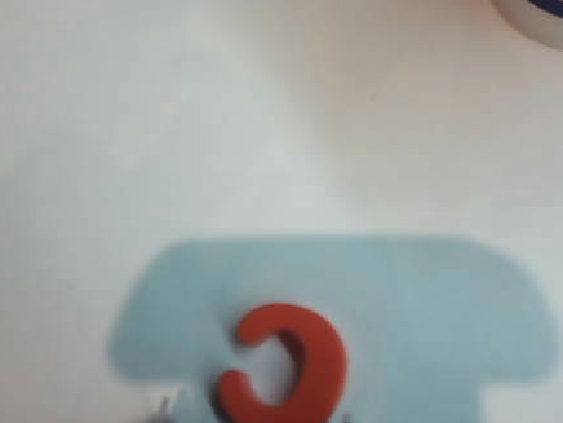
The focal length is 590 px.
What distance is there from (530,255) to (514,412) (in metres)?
0.029

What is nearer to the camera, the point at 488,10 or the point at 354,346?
the point at 354,346

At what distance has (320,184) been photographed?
0.398 feet

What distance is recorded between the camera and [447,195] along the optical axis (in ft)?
0.386

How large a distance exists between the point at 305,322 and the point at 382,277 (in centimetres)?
1.8

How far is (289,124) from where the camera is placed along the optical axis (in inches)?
4.99

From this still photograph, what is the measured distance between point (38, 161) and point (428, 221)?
0.084 m

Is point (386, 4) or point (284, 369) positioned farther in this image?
point (386, 4)

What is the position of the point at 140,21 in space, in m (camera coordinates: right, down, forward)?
(-0.033, -0.045, 0.140)

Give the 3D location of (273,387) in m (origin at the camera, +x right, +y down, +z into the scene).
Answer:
(-0.002, 0.033, 0.110)

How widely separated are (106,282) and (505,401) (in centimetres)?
7.9

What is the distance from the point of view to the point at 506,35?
0.419ft

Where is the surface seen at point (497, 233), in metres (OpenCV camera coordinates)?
(0.043, 0.004, 0.114)

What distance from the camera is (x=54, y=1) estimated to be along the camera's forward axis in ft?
0.473

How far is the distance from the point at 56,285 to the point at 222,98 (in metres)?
0.052

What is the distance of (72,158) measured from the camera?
130 mm

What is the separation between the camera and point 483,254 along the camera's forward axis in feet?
0.371

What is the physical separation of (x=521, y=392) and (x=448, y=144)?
0.050m

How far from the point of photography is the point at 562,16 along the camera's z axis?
115 millimetres

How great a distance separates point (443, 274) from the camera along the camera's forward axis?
0.113 meters

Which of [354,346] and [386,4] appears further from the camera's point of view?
[386,4]
